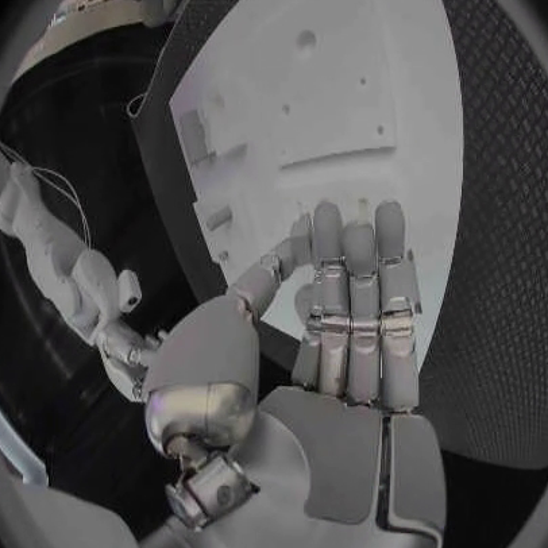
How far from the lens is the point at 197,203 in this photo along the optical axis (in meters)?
0.31

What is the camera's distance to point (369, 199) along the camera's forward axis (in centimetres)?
13.0

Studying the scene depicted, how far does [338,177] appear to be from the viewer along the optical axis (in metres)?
0.14

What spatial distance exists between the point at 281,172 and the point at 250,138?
51 mm

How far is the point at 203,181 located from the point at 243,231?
113mm

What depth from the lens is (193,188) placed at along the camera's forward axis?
325 mm

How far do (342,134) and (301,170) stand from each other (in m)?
0.05

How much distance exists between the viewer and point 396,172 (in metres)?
0.11

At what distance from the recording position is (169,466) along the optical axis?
531 mm

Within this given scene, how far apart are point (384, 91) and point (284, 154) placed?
9.9 cm

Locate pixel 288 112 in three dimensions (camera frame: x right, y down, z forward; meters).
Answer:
(0.011, -0.116, 0.141)

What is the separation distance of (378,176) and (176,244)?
612 millimetres

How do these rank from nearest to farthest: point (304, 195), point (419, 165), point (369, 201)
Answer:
point (419, 165), point (369, 201), point (304, 195)

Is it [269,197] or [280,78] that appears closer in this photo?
[280,78]

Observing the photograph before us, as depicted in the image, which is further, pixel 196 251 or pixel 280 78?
pixel 196 251

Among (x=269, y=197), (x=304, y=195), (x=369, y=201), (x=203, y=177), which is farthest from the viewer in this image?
(x=203, y=177)

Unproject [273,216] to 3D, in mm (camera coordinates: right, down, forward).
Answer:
(-1, -56, 218)

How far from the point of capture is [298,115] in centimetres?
13.6

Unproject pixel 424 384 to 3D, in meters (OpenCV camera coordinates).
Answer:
(0.203, 0.118, 0.177)

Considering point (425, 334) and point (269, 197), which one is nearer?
point (425, 334)

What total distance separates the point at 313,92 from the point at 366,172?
67 mm

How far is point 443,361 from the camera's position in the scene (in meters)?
0.14

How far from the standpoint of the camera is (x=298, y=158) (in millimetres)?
155
